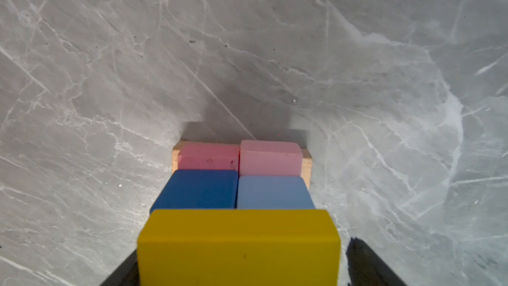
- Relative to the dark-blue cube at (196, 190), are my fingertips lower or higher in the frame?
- Lower.
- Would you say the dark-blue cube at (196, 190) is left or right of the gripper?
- Left.
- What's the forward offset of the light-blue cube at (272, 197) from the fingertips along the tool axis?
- 1.2 centimeters.
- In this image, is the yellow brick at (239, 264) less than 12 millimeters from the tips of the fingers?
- Nope.
